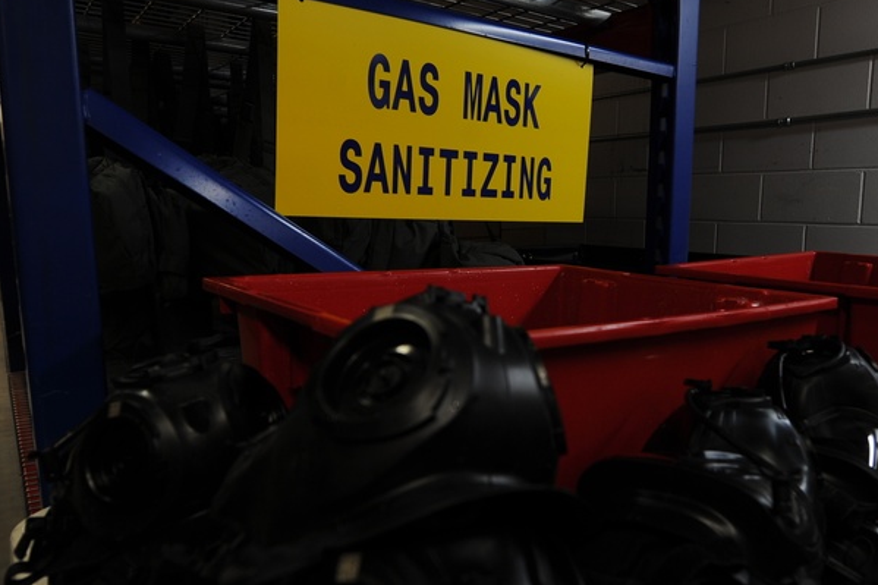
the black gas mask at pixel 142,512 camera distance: 50.4 cm
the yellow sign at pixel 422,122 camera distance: 98.3 cm
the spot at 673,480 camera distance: 49.5 cm
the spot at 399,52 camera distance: 93.5 cm
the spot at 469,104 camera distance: 102.9 cm
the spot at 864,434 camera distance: 62.7 cm
